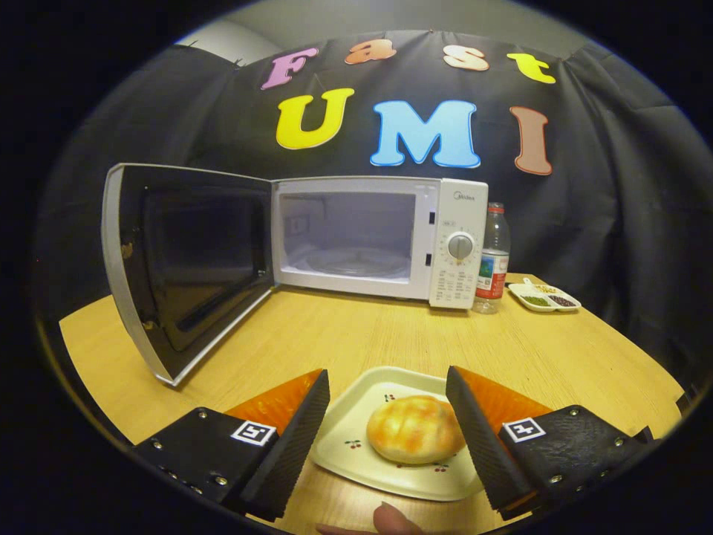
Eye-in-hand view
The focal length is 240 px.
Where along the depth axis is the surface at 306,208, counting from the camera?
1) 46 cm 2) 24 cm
1) 46 cm
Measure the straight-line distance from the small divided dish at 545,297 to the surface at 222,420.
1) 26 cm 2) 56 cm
2) 56 cm
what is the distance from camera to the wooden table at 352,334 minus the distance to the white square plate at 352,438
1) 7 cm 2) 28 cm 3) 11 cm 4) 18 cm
4) 18 cm
